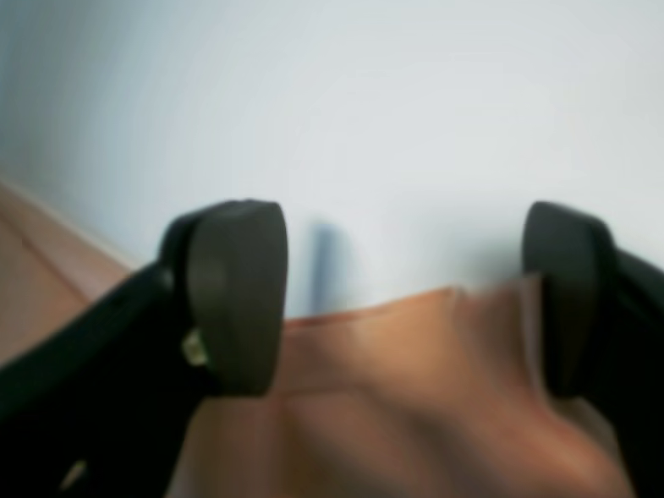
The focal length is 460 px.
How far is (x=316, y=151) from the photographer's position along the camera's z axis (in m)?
0.147

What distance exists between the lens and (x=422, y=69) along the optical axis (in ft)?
0.406

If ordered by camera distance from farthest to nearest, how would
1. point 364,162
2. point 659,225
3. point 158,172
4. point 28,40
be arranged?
point 28,40 > point 158,172 > point 364,162 > point 659,225

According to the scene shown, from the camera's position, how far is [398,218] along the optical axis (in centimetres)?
12.8

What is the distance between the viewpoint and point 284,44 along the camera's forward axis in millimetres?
157

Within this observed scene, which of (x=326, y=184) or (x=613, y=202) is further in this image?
(x=326, y=184)

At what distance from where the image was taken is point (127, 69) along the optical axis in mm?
215

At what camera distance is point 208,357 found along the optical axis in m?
0.084

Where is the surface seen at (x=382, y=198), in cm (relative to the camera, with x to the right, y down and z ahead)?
(1.5, -1.4, 13.1)

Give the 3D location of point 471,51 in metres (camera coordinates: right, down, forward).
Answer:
(0.036, -0.050, 0.115)

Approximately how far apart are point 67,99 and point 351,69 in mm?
174

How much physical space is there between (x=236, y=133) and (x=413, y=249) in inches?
3.21

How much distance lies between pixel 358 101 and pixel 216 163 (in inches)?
2.52

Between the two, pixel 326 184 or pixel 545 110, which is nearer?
pixel 545 110

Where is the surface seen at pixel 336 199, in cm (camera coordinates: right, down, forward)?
(0.2, -1.5, 14.2)

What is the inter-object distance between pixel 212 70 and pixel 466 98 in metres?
0.104

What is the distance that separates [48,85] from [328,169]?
0.193 meters

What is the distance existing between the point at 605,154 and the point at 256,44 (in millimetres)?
121

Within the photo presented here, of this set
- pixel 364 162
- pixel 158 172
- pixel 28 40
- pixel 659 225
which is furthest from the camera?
pixel 28 40

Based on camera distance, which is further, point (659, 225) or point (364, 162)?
point (364, 162)

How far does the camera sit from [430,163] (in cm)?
12.1

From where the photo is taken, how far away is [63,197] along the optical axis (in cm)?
24.2

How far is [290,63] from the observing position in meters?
0.155
